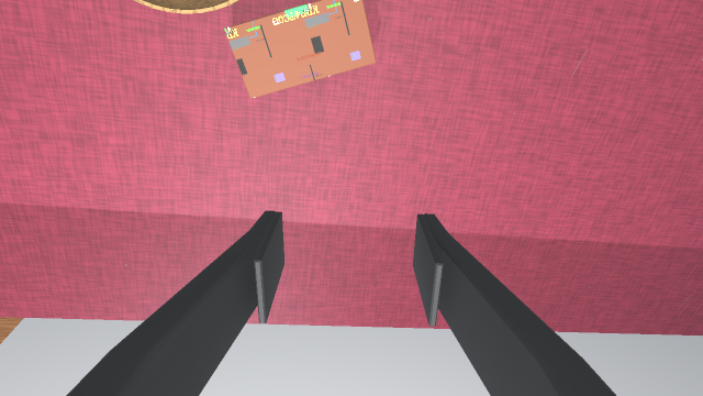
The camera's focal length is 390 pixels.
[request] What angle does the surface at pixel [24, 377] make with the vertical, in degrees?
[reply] 0°.
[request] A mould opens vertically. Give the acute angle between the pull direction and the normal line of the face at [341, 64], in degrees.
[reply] 0°.
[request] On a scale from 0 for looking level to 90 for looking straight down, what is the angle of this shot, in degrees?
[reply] 63°.
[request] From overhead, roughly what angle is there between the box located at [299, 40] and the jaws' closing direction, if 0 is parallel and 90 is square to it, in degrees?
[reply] 16°.
